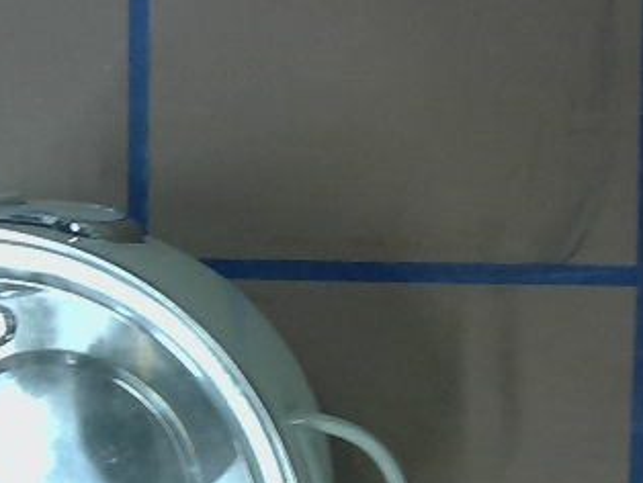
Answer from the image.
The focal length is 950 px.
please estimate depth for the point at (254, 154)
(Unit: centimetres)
45.8cm

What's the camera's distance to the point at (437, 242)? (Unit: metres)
0.454m

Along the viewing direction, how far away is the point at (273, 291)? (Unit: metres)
0.457m

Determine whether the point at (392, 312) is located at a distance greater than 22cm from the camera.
Yes

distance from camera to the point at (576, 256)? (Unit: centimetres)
45.1cm

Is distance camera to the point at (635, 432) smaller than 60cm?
Yes

